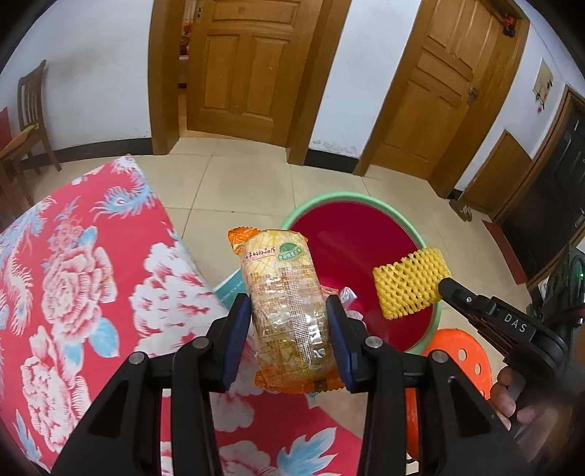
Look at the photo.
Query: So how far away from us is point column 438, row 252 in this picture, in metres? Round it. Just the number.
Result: 0.2
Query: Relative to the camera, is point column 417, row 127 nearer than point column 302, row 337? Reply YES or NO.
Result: NO.
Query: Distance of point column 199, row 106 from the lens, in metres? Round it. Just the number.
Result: 1.3
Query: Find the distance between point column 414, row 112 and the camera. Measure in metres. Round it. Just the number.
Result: 1.2
